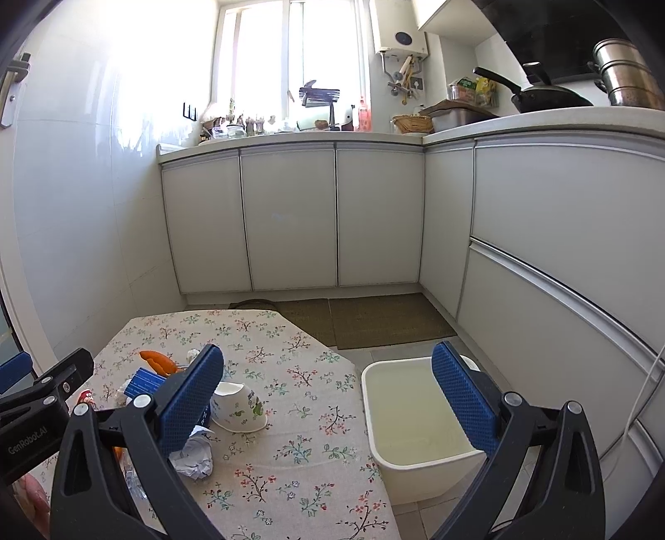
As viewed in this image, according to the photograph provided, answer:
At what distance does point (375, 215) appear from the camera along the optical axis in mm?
1081

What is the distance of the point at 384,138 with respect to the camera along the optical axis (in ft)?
3.111

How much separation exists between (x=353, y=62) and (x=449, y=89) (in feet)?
2.369

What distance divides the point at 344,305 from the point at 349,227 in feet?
1.183

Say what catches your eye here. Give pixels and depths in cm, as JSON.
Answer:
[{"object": "white bin", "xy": [416, 420], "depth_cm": 44.0}, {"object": "cup", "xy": [239, 407], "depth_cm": 29.0}]

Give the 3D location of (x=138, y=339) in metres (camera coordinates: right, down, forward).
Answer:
(-0.463, 0.160, 0.488)

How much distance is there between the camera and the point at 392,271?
46.56 inches

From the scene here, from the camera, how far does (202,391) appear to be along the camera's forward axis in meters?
0.083

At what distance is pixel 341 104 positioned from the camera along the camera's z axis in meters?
1.248

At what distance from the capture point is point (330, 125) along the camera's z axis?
4.141 ft

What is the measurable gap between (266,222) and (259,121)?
865 millimetres

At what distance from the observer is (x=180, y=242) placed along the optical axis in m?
1.058

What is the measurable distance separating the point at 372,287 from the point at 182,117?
54.36 inches

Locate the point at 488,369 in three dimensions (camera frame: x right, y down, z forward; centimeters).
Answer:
(52.9, 31.1, 68.1)

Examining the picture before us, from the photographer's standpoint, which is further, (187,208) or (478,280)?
(187,208)

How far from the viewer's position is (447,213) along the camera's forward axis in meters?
0.877

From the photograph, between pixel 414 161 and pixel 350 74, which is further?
pixel 350 74

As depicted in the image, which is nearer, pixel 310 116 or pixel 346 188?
pixel 346 188
